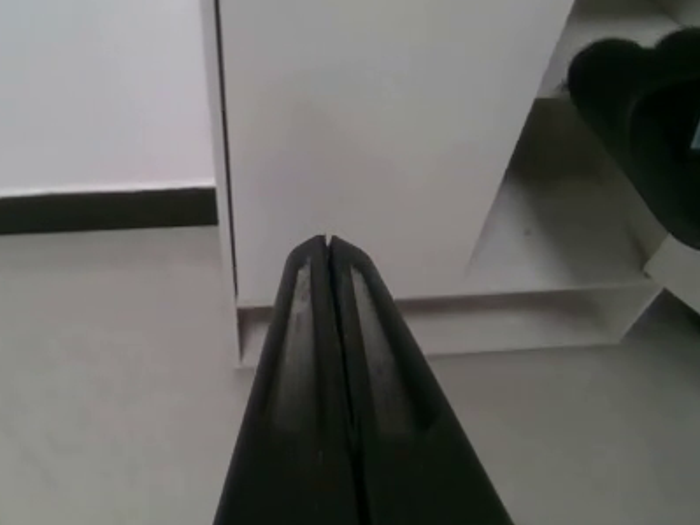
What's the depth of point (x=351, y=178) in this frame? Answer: 16.5 inches
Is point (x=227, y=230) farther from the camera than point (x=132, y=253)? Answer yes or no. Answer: No
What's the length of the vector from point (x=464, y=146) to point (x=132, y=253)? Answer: 16.5 inches
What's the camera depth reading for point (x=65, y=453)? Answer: 20.1 inches
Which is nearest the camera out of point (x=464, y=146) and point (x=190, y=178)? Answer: Point (x=464, y=146)
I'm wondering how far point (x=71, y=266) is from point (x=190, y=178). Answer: 6.9 inches
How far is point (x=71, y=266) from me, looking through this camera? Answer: 25.0 inches
